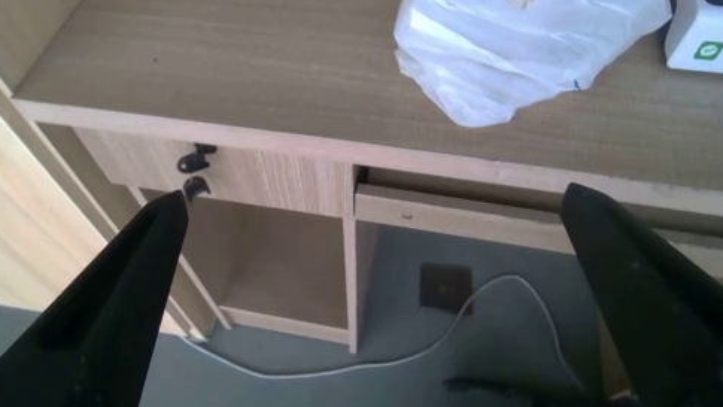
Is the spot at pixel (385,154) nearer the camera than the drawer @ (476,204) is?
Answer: Yes.
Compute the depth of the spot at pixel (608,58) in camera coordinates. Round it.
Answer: Roughly 38 cm.
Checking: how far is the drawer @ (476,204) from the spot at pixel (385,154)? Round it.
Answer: Roughly 13 cm.
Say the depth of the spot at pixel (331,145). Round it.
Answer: Roughly 42 cm.
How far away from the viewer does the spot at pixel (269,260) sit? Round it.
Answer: Roughly 99 cm.
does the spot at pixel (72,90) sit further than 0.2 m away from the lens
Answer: Yes.
